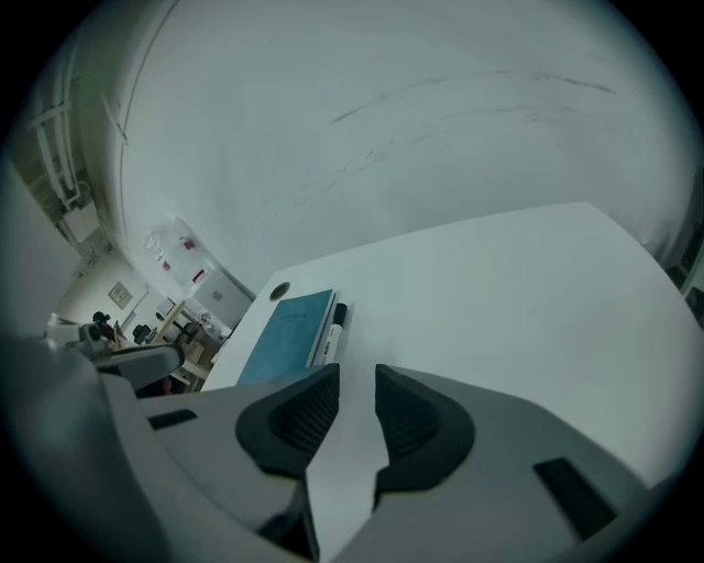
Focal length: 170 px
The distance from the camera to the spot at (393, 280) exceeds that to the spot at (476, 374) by 0.141 m.
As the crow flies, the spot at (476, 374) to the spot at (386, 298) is 0.153 m.
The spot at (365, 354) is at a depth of 0.195 m.
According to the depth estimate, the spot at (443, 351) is 0.157 m from the camera.
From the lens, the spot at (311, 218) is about 0.598 m away.
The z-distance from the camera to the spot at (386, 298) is 0.247 m.
